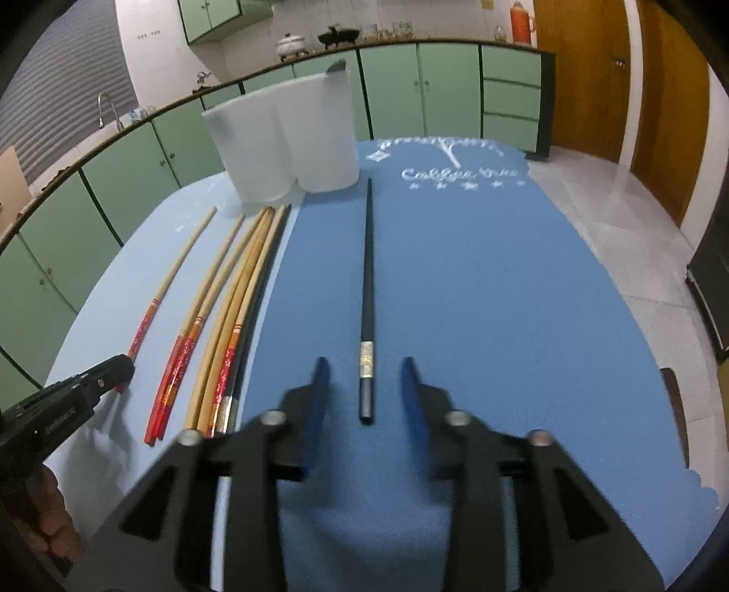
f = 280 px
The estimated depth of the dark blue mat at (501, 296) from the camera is 0.154 m.
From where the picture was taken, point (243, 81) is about 1.466 m away.
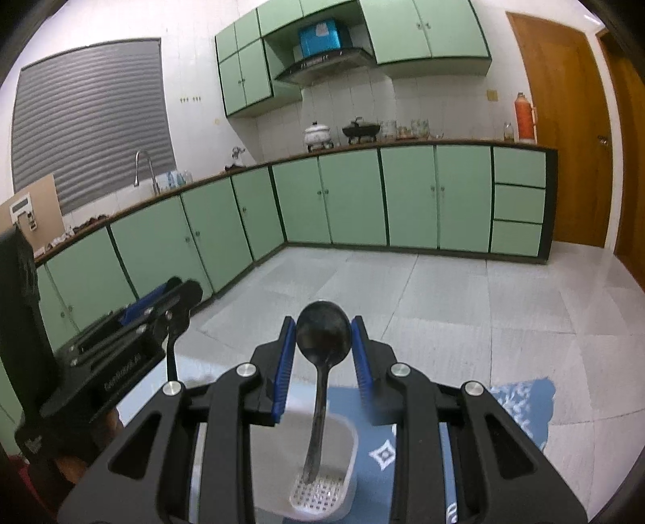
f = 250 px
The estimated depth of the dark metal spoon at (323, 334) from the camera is 0.116 m.
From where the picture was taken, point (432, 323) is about 1.046 m away.
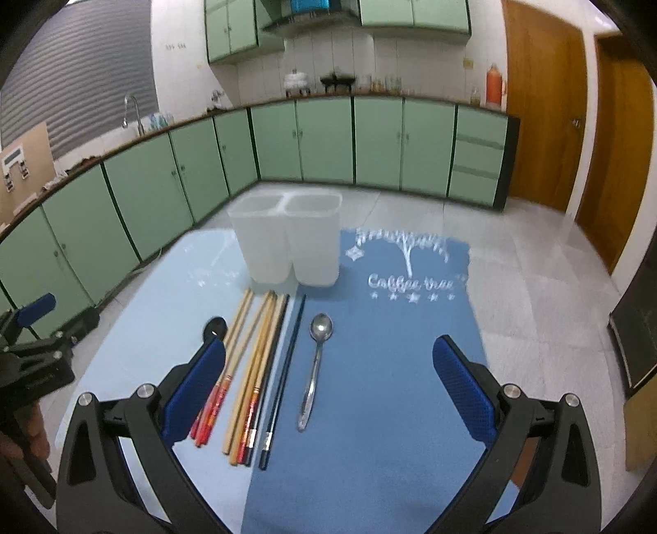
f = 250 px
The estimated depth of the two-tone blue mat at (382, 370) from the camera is 0.263 m.
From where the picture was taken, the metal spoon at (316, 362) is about 0.273 m away.
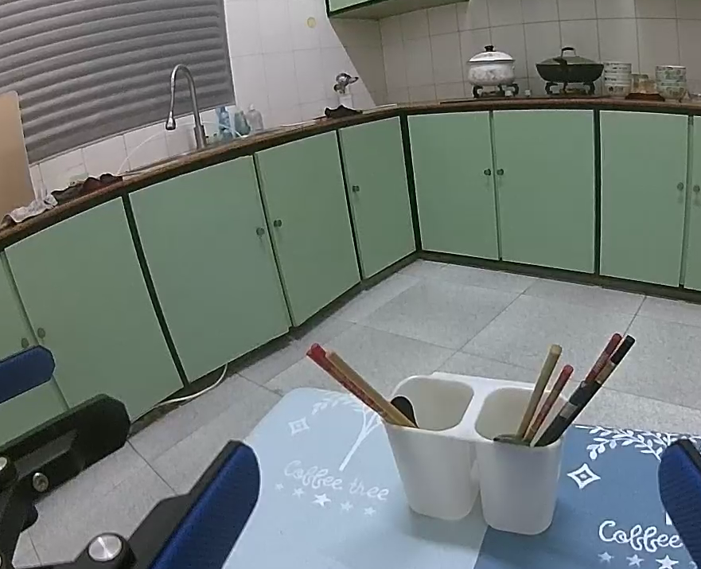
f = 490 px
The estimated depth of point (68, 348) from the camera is 1.335 m.
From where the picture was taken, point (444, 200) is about 2.262 m away.
